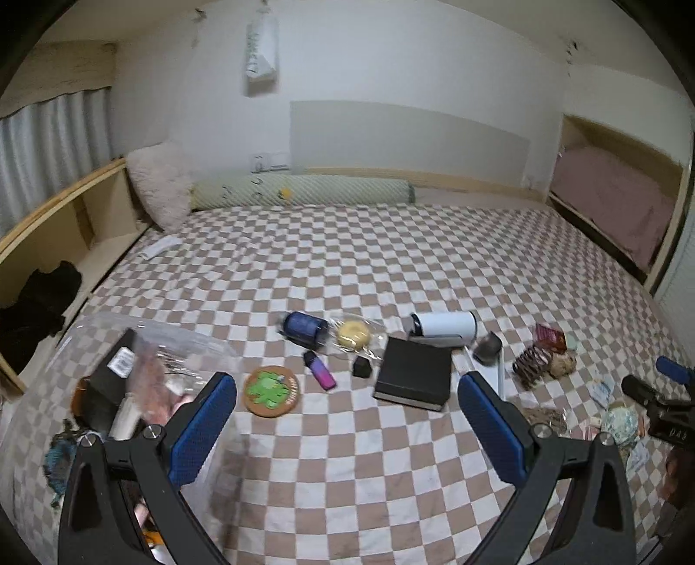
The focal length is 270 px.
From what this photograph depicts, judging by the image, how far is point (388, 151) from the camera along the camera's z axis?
1009 millimetres

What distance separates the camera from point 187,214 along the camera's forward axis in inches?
33.90

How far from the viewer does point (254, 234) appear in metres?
0.803

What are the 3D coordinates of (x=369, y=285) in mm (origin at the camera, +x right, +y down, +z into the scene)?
(56, -30, 622)

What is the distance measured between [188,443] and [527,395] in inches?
20.81

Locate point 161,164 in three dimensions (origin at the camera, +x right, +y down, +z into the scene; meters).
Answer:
(-0.649, -0.473, 0.691)

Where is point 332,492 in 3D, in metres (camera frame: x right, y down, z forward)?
(-0.016, 0.255, 0.284)

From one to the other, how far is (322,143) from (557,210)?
133.7 cm

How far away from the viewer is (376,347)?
18.89 inches

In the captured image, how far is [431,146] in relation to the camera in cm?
99.6

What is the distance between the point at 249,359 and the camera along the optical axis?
1.504 ft

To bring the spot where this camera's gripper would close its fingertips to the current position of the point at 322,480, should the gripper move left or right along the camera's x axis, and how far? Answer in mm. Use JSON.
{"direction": "left", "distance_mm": 30}

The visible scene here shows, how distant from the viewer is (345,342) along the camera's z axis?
0.471 metres

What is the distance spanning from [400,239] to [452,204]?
1.436 ft

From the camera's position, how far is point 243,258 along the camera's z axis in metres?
0.700

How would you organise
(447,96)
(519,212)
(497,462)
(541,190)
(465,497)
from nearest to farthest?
(497,462), (465,497), (447,96), (519,212), (541,190)

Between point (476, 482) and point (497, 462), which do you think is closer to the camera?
point (497, 462)

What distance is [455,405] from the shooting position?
38.7 centimetres

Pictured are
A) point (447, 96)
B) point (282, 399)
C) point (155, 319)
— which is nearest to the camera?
point (282, 399)

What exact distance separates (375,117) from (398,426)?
1.074 m

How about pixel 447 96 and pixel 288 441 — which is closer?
pixel 288 441

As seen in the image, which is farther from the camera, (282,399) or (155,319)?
(155,319)

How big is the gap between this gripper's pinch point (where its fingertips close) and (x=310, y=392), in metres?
0.312

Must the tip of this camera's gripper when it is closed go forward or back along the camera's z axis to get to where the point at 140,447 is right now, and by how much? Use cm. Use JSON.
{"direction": "back", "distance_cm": 7.7}

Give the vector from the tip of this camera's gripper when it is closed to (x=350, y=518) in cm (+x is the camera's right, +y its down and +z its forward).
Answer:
(0.8, 24.4, 12.4)

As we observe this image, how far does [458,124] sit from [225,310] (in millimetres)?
1166

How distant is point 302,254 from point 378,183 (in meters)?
0.508
